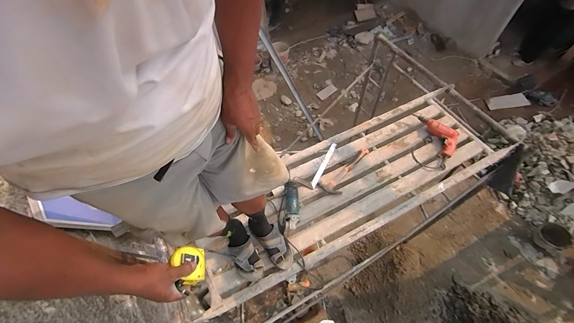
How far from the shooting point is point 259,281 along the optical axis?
99.1 cm

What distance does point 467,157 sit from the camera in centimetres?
124.0

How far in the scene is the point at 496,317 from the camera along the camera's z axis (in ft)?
6.67

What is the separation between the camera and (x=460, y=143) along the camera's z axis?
1.32 meters

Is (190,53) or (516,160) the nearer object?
(190,53)

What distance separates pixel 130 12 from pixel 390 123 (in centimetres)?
139.9

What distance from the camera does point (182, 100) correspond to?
0.28 metres

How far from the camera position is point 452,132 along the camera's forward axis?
4.132ft

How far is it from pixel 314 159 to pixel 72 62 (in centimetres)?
117.7

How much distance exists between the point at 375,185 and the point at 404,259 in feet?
4.91

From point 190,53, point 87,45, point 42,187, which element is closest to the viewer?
point 87,45

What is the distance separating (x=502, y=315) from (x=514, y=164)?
1.54 metres

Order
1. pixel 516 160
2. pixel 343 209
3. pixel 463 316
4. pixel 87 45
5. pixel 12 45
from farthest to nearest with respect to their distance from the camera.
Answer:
pixel 463 316 > pixel 516 160 > pixel 343 209 > pixel 87 45 > pixel 12 45

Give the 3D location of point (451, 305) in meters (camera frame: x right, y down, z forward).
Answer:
(1.463, 1.287, 2.223)

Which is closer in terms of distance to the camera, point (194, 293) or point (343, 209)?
point (343, 209)

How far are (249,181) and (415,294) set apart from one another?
91.95 inches

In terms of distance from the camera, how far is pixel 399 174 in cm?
122.7

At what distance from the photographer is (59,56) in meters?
0.15

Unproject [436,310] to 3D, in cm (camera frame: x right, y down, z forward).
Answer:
(134.5, 133.9, 224.1)

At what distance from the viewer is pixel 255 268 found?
1.01 meters

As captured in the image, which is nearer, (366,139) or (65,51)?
(65,51)

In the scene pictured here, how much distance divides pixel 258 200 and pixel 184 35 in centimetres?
64.1

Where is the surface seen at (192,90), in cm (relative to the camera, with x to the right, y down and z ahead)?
(-10.8, -8.1, 28.7)
